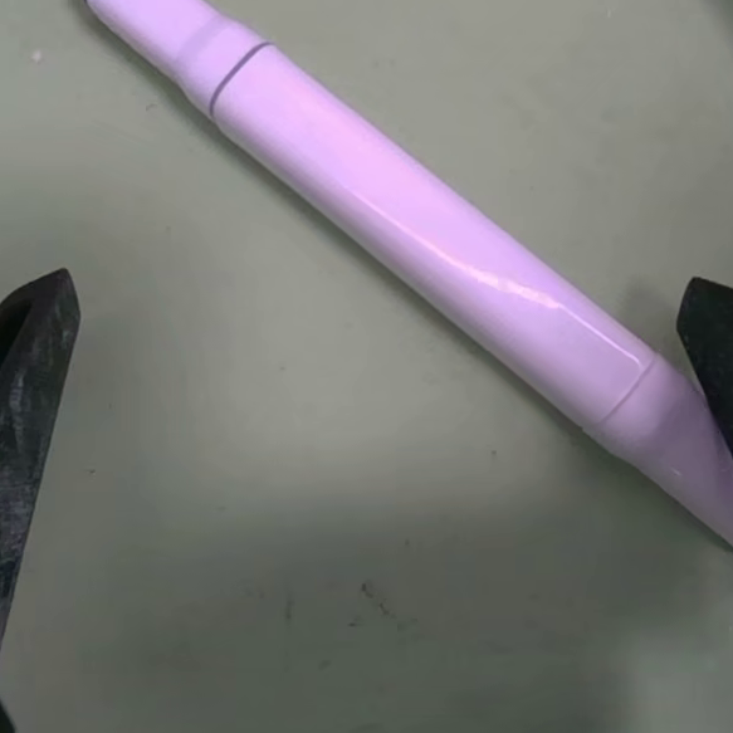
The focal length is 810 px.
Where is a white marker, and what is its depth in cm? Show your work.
Location: (543, 328)
Opposite edges: (407, 282), (469, 204)
Size in pixels = √((469 − 407)² + (282 − 204)²) = 100 px
Actual size ≈ 1.5 cm
Distance from the camera = focal length × actual size ÷ size in pixels = 810 × 1.5 ÷ 100 = 12.2 cm
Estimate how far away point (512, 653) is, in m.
0.127
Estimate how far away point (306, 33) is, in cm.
14.9
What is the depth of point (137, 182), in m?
0.146
